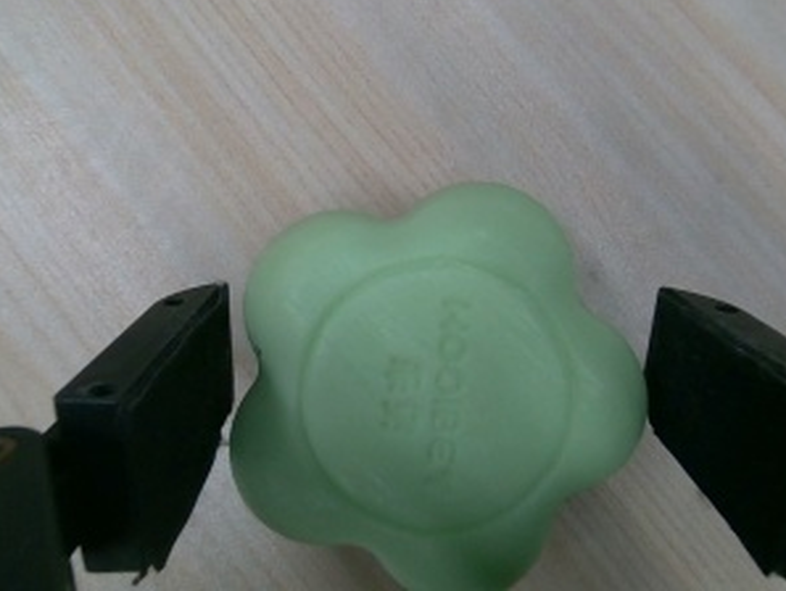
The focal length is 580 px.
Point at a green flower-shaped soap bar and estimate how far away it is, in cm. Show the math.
Location: (441, 407)
Edges: (262, 366), (646, 406)
Apparent span = sqrt((646 - 262)^2 + (406 - 366)^2) = 386 px
Actual span ≈ 5.7 cm
Distance from the camera = focal length * actual span / apparent span = 580 * 5.7 / 386 = 8.6 cm
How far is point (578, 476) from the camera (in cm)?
8.3
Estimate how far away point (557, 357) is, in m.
0.082
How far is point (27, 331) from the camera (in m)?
0.117
